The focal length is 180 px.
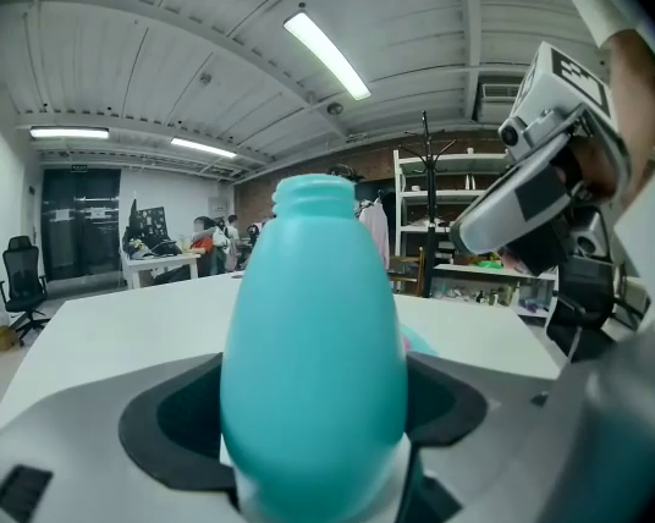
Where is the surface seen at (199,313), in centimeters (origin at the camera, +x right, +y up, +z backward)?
(-22.7, -9.4, -27.9)

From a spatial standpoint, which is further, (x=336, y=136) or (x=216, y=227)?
(x=336, y=136)

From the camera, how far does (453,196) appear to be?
189.1 cm

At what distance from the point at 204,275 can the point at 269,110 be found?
264.3 centimetres

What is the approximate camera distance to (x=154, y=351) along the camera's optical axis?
0.154m

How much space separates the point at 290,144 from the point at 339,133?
1.282m

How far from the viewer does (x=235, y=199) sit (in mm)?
4953

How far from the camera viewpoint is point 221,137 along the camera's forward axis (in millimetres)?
2842

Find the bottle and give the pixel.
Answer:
[314, 367]

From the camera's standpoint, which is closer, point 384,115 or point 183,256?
point 183,256

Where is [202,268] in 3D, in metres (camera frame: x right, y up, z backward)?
(-1.375, -0.071, -1.768)

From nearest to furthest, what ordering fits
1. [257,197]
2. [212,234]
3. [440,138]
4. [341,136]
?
1. [212,234]
2. [440,138]
3. [341,136]
4. [257,197]

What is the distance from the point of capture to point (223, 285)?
469mm

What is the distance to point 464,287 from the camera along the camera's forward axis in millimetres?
2262

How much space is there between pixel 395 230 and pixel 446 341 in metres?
2.522

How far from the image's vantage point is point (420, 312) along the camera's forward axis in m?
0.312

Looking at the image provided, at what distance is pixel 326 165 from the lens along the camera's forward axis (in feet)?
11.199

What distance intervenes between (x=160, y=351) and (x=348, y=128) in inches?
148.68
